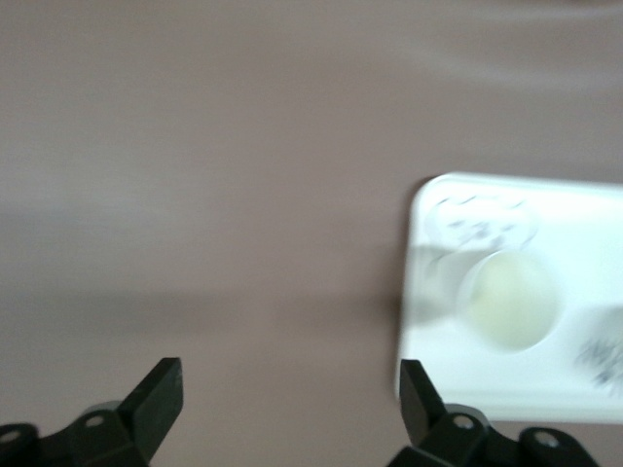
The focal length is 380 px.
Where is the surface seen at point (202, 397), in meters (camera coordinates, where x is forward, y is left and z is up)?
(0.335, 0.100, -0.143)

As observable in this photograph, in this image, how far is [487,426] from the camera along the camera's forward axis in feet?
0.343

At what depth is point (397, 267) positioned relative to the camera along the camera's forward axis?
34.3 centimetres

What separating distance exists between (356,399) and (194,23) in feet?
1.184

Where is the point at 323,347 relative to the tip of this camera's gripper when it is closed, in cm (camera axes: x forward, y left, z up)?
(17.7, -1.9, -3.7)

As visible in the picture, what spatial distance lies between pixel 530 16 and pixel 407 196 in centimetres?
20.0

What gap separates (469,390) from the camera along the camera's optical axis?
1.144 ft

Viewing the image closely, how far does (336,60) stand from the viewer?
32.9 cm

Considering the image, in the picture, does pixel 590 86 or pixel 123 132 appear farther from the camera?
pixel 590 86

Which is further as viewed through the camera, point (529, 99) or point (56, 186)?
point (529, 99)

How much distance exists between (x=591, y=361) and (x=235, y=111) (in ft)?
1.338

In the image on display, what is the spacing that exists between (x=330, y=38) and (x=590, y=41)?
24.2 centimetres

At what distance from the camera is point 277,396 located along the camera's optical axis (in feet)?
1.116

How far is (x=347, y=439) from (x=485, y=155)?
29.1 centimetres

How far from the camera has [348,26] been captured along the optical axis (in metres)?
0.329

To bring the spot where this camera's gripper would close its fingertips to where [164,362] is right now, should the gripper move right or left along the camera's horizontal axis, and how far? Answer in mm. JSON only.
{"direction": "left", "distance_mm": 47}

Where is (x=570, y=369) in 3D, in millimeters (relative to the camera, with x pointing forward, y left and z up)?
(359, -246, -127)

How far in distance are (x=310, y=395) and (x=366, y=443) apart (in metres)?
0.071

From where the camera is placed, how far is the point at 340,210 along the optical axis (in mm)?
336

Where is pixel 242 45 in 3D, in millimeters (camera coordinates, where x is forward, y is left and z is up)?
(322, 62, 165)

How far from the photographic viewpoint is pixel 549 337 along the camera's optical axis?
35.5 centimetres

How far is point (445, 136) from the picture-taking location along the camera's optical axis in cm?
34.0

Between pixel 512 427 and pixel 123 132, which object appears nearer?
pixel 123 132

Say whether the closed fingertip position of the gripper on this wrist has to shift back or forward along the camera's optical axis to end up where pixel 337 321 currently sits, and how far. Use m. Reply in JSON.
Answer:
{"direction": "forward", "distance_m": 0.177}

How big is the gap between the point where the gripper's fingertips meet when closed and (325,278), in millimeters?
177
